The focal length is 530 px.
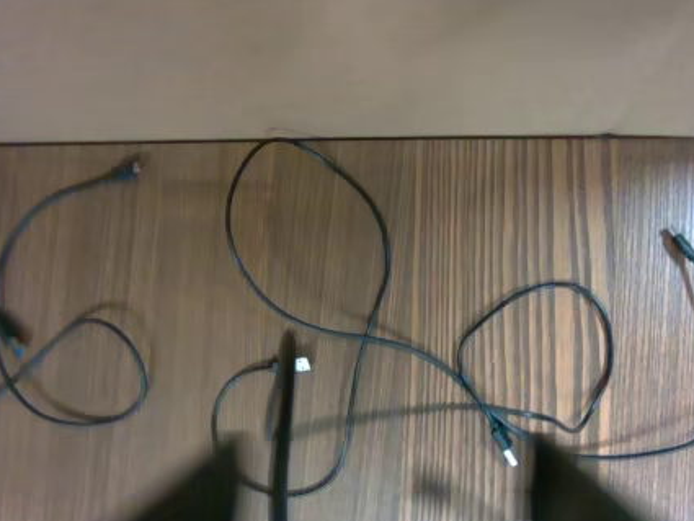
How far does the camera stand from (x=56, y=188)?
499mm

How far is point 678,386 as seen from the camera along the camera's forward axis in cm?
35.6

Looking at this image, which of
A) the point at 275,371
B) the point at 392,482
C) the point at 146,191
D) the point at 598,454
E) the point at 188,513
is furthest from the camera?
the point at 146,191

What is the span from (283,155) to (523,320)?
0.765ft

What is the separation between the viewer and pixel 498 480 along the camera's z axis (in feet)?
1.259

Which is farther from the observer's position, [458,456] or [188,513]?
[458,456]

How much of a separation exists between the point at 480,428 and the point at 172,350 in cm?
26.1

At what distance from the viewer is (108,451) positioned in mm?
468

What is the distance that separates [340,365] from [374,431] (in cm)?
5.8

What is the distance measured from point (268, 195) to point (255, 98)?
0.108 m

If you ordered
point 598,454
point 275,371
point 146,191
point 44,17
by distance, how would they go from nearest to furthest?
point 44,17, point 598,454, point 275,371, point 146,191

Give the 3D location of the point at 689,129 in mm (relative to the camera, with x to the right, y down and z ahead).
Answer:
(237, -91, 345)

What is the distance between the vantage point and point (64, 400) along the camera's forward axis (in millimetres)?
482

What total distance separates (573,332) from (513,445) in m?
0.095

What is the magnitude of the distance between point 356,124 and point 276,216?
0.340ft

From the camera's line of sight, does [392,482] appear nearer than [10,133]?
Yes

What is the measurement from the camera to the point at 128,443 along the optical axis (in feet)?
1.521

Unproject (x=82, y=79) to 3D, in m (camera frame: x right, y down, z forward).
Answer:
(-0.161, -0.111, 0.339)

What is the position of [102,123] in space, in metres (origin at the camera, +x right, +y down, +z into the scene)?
(-0.190, -0.107, 0.430)

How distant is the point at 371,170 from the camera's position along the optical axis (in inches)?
16.69

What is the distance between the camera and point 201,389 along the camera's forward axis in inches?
17.71

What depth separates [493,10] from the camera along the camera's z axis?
22.3cm

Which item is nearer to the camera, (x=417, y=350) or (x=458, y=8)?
(x=458, y=8)
